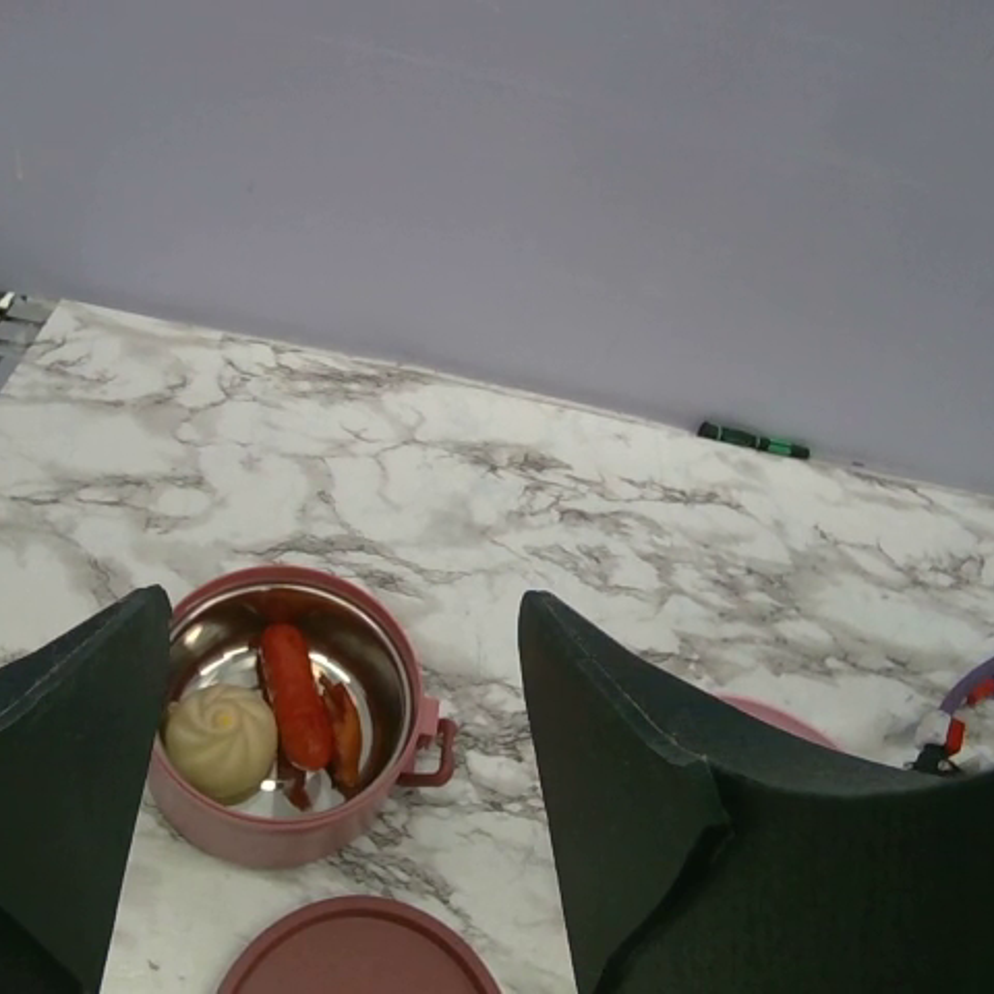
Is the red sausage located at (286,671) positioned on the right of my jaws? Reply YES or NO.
NO.
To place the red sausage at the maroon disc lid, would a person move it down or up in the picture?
down
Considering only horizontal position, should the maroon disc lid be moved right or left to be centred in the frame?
right
